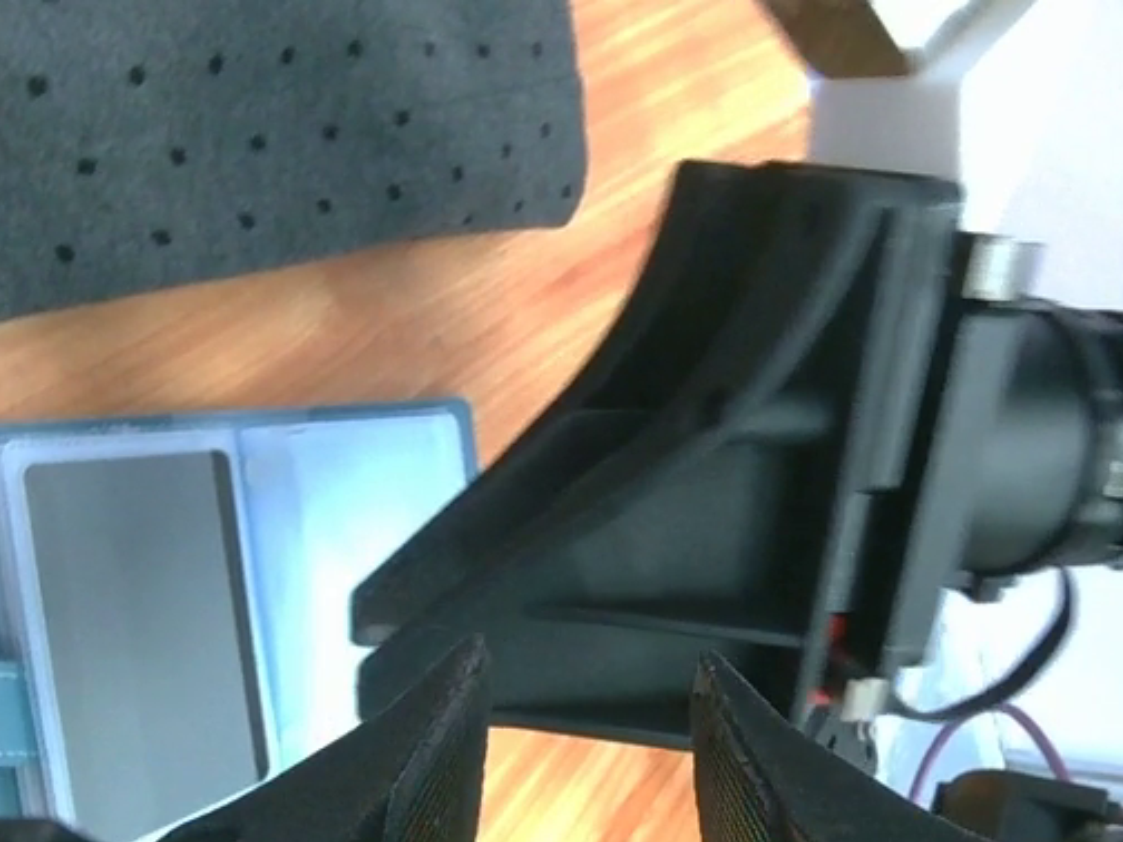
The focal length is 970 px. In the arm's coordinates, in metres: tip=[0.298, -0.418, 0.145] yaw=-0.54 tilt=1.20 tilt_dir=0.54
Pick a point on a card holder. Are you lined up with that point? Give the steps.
Card holder: at (348, 473)
Where the gripper would land if lowered vertically: (198, 644)
Offset right in the image ≈ 0.044 m
Offset up in the image ≈ 0.047 m
Image right, in the arm's axes = (cos(yaw), sin(yaw)) = (cos(-0.54), sin(-0.54)) = (0.858, -0.514)
Image up, in the arm's axes = (-sin(yaw), cos(yaw)) = (0.514, 0.858)
Move = offset right · image right + offset up · image up = 0.044 · (0.858, -0.514) + 0.047 · (0.514, 0.858) = (0.062, 0.018) m
Goal = tip + move = (0.298, -0.418) + (0.062, 0.018) = (0.360, -0.400) m
Distance to move = √(0.062² + 0.018²) = 0.065 m
Lined up (within 0.02 m)? 0.065 ≥ 0.02, so no
